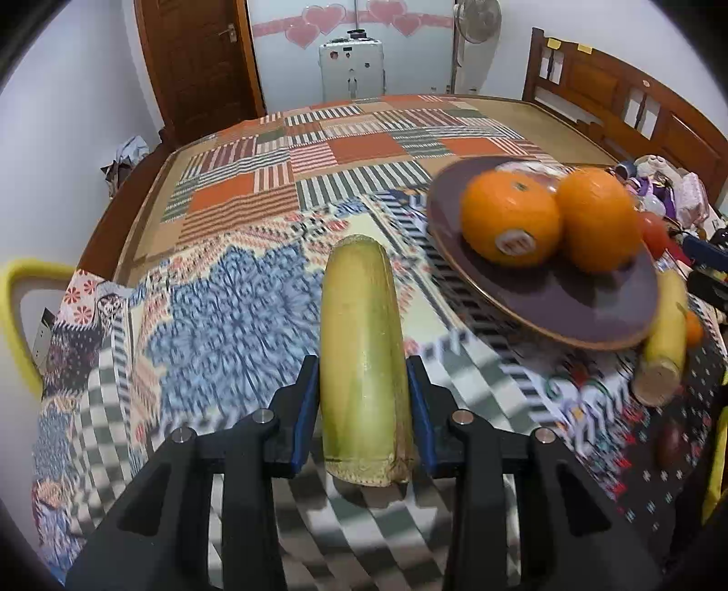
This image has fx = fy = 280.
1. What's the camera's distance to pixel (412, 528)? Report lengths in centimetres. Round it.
8
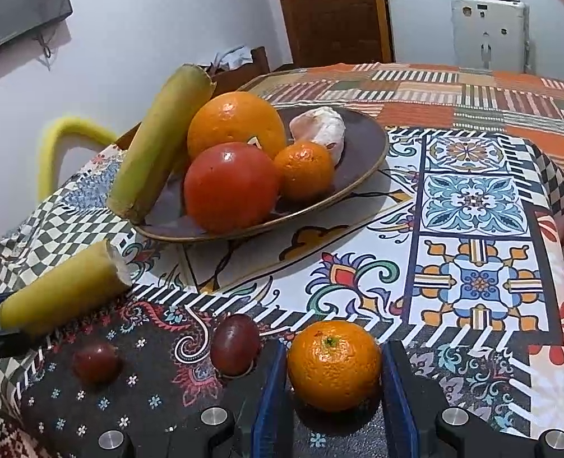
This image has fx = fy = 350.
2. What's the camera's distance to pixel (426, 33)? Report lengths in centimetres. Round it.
167
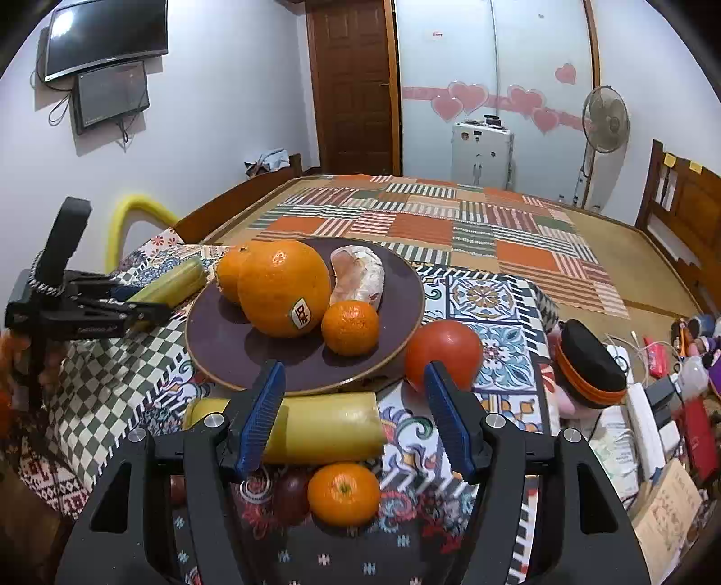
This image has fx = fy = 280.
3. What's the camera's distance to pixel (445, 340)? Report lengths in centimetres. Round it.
14
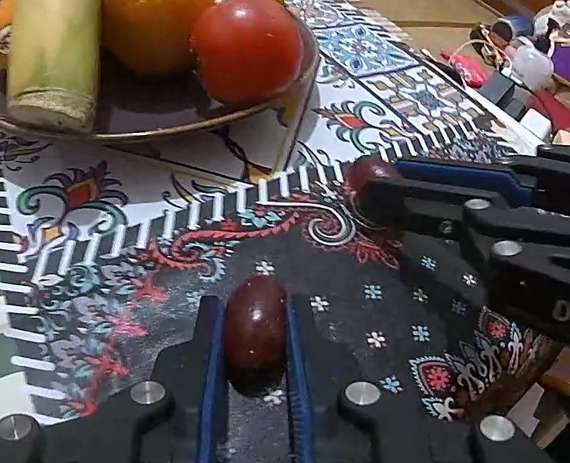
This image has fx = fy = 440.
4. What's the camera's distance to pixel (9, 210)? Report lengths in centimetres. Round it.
15
